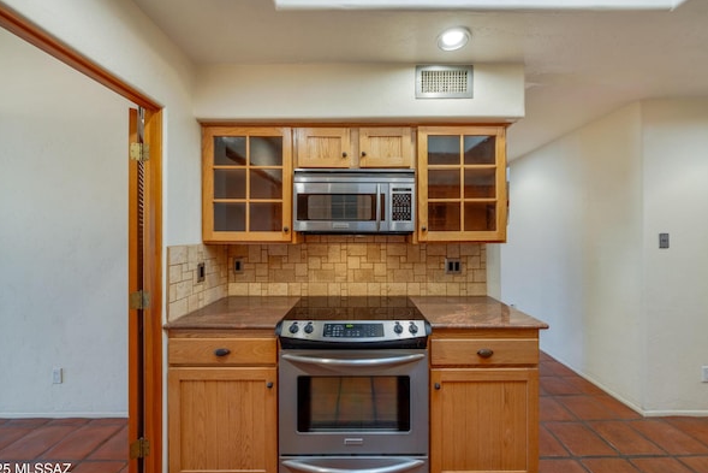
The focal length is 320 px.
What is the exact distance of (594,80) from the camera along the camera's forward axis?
2120mm

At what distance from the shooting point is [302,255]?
2340mm

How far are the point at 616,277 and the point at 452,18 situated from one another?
8.11 ft

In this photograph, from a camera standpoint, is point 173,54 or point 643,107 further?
point 643,107

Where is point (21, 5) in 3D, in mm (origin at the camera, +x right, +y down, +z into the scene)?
(-992, -686, 948)

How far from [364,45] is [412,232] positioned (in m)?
1.10

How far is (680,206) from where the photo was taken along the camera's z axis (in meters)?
2.43

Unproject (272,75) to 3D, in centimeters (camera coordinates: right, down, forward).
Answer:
(-50, -98, 195)

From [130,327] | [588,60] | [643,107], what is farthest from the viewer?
[643,107]

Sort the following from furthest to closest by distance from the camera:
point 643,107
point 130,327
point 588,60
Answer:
point 643,107
point 588,60
point 130,327

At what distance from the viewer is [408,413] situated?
1.64 m

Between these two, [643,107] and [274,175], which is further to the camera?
[643,107]

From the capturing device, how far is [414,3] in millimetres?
1453

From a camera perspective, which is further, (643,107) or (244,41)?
(643,107)

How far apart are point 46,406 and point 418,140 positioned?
3.19 m

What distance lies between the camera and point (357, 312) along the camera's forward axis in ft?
6.08

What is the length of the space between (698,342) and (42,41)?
4.13 m

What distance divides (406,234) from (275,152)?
38.6 inches

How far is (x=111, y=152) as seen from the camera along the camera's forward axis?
7.55 feet

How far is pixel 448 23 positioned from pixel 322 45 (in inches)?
25.9

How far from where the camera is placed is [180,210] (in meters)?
1.78

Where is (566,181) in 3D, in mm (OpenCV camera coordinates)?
(2162, -563, 3312)

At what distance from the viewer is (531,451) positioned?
166cm
